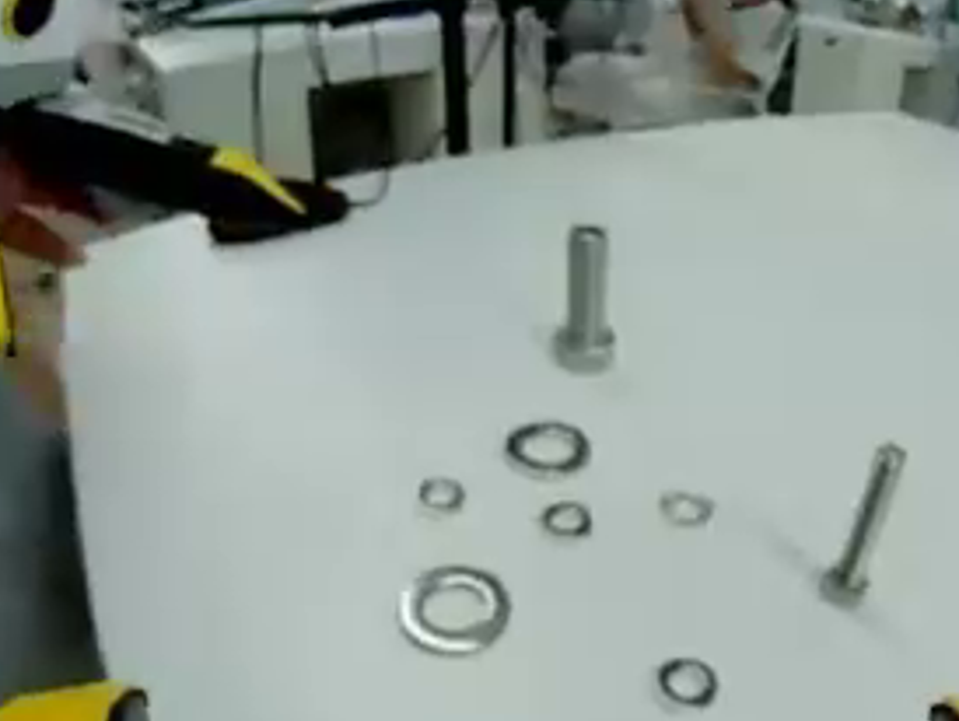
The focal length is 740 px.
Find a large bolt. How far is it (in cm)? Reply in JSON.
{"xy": [586, 337], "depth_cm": 35.3}
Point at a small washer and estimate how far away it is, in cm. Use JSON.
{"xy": [544, 449], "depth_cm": 30.6}
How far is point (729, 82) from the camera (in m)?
2.199
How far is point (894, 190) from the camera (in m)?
0.655
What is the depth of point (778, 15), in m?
2.061
